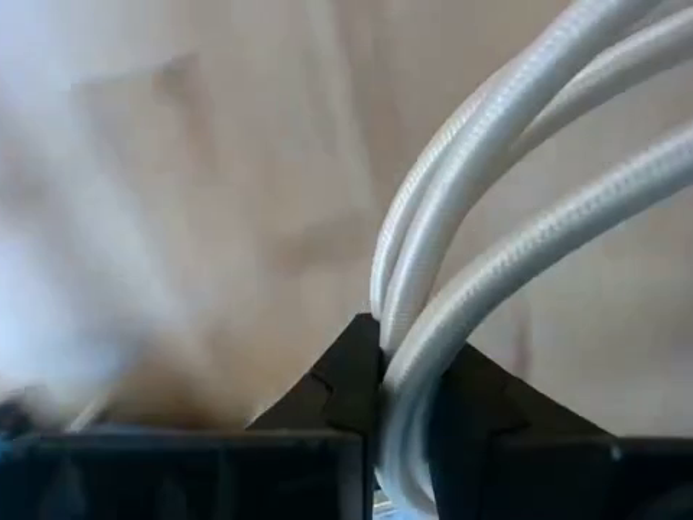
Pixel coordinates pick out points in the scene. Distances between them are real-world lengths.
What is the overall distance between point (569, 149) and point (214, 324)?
0.451 feet

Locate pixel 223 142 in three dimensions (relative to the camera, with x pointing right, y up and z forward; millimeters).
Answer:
(-37, 35, 140)

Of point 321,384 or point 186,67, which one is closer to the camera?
point 321,384

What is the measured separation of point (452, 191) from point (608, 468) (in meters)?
0.049

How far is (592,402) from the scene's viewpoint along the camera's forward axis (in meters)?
0.167

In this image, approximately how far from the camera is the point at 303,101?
129 mm

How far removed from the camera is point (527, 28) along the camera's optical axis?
10.8cm

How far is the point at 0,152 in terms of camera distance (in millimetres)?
159

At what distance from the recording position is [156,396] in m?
0.219

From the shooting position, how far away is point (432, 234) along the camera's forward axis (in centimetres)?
7.9

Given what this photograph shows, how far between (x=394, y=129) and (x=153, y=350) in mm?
141

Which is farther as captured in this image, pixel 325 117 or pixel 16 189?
pixel 16 189

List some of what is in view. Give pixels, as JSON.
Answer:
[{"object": "white cable", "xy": [409, 347]}]

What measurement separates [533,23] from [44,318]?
21.5 cm

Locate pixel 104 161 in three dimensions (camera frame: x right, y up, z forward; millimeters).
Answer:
(-79, 32, 152)

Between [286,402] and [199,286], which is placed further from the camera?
[199,286]

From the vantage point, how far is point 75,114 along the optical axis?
0.476ft

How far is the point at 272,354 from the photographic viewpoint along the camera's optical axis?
18.6 centimetres
